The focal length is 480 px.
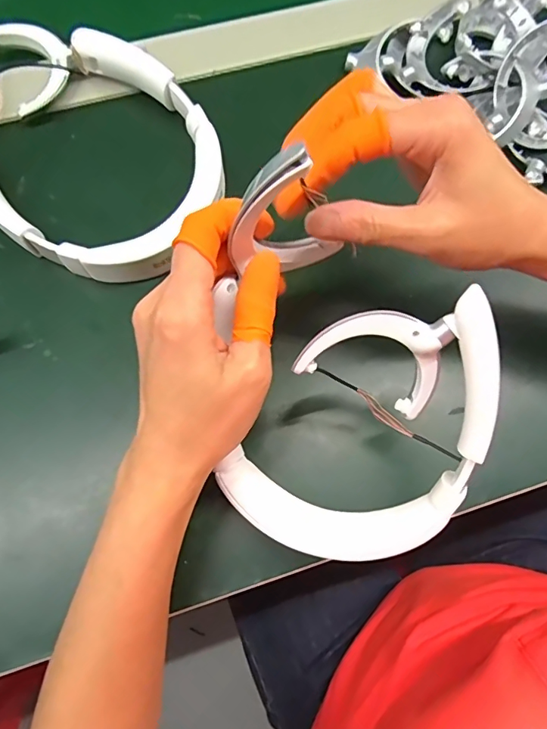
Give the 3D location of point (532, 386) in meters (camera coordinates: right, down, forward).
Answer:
(0.179, 0.016, 0.317)

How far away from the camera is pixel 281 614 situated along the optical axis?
449 millimetres

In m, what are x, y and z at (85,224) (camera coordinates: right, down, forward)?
(-0.126, -0.092, 0.348)

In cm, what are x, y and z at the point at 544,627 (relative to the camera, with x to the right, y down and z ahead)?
(13.7, 13.3, 21.9)

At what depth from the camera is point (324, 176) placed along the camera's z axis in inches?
8.60

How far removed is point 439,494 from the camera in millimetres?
219

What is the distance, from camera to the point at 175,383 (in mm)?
206

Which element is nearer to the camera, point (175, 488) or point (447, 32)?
point (175, 488)

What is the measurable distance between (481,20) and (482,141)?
0.242 m

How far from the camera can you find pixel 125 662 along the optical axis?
0.214 metres

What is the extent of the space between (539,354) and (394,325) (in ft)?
0.547

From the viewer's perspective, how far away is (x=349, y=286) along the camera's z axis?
12.53 inches

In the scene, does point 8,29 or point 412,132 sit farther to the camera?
point 8,29

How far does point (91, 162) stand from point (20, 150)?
0.153 feet

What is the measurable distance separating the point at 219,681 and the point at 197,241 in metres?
0.994

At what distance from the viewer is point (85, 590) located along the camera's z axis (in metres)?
0.217

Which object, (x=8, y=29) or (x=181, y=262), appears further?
(x=8, y=29)

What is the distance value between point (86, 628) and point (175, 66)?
376mm

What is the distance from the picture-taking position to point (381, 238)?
0.222 meters

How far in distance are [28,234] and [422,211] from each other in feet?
0.775

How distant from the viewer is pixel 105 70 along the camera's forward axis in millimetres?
360
